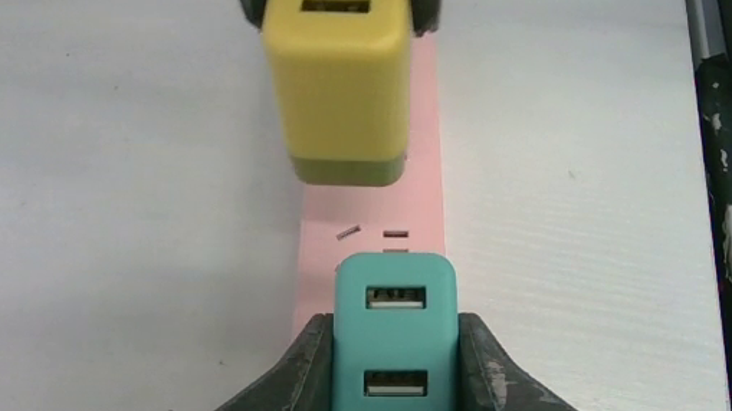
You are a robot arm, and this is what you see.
A graduated filter darkens the photo progressively toward its top edge. Which of the pink power strip or the yellow plug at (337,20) gets darkened more? Format: JSON Answer: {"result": "the yellow plug"}
Using top-left origin pixel coordinates, which of the pink power strip or the yellow plug has the minimum vertical coordinate? Format: JSON Answer: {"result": "the yellow plug"}
